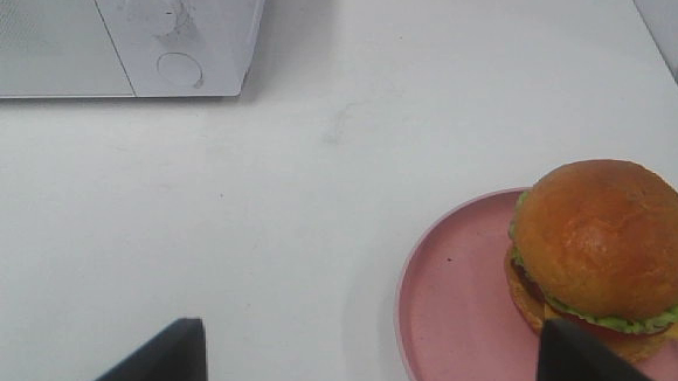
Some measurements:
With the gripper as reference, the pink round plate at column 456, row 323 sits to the right.
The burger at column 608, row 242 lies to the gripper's right.
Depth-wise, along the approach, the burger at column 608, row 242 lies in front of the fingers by 16.0 cm.
